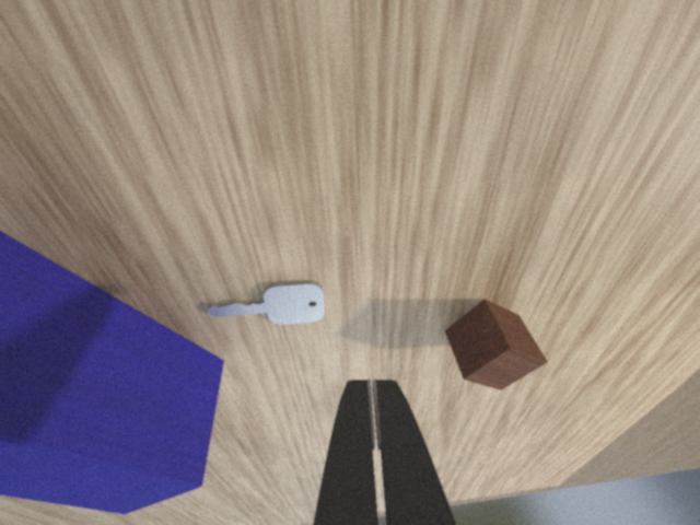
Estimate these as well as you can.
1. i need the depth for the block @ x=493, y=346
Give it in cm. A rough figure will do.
16 cm
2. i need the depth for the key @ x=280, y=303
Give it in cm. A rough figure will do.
16 cm
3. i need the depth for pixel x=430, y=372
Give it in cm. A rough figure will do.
22 cm
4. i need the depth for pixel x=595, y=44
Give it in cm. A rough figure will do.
10 cm
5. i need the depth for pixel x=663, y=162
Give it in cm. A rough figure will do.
13 cm
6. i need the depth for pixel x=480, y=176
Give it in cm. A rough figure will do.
13 cm
